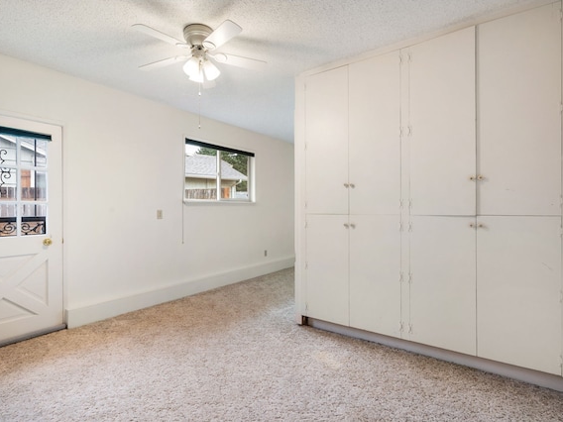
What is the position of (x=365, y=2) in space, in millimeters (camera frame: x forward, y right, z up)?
(2366, 553, 1381)

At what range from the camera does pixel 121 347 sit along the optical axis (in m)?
2.98

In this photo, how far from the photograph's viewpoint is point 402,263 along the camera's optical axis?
2940 millimetres

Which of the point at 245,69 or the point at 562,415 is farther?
the point at 245,69

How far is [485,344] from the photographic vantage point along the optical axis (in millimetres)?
2607

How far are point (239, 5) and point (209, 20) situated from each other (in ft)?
0.92

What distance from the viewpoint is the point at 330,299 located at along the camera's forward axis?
10.9 ft

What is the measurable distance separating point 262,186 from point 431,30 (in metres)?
3.61

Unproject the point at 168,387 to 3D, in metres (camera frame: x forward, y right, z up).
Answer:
(2.39, -0.76, -1.20)

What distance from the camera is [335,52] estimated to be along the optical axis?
3.07m

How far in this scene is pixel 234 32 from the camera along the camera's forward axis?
7.63ft

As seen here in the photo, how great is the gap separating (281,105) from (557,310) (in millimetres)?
3284

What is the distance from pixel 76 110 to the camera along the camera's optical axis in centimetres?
346

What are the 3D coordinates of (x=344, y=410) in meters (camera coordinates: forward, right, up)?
(2.18, 0.38, -1.22)

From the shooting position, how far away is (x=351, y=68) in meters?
3.18

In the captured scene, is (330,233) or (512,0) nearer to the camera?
(512,0)

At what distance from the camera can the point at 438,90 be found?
9.11 ft

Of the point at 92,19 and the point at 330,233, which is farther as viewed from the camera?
the point at 330,233

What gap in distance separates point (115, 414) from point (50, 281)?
5.77 ft

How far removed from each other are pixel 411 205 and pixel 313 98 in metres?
1.37

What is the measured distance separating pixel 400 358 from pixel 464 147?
5.57ft
